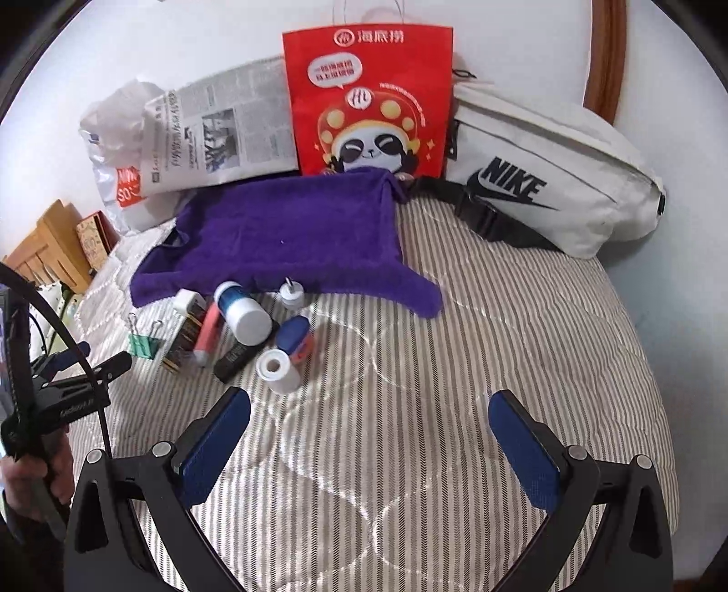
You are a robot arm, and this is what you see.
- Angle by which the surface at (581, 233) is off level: 80 degrees
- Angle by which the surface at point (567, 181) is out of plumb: 11 degrees
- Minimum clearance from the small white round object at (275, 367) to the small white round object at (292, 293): 6.1 cm
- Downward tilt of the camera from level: 49 degrees
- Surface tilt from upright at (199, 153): 28 degrees
